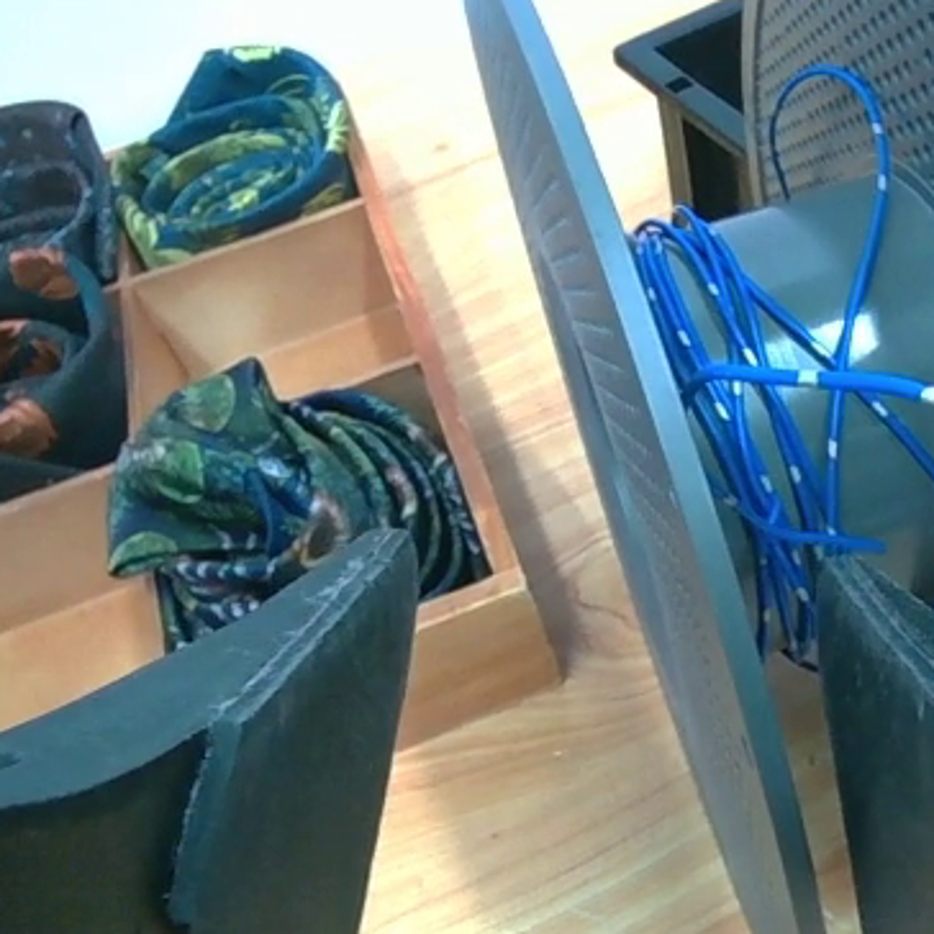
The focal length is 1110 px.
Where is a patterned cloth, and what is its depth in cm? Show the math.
Pixel: (260, 475)
Edge pixels: (111, 524), (448, 456)
Apparent size = sqrt((448 - 111)^2 + (524 - 456)^2) = 344 px
True size ≈ 8.3 cm
Depth = focal length * true size / apparent size = 1110 * 8.3 / 344 = 26.8 cm
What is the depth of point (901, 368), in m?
0.174
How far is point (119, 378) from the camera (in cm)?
32.1
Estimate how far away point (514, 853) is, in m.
0.268
